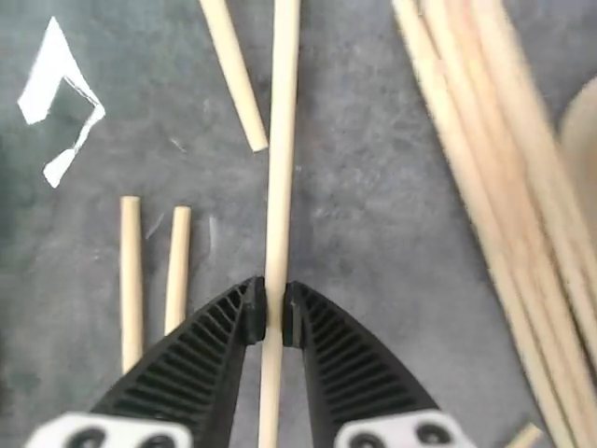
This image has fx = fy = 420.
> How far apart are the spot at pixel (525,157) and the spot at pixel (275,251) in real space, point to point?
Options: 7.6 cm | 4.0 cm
7.6 cm
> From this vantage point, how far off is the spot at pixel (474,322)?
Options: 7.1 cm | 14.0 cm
14.0 cm
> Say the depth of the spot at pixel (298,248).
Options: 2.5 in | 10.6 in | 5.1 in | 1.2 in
5.1 in
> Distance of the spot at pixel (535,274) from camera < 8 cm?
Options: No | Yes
No
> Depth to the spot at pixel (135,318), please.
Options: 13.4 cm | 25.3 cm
13.4 cm
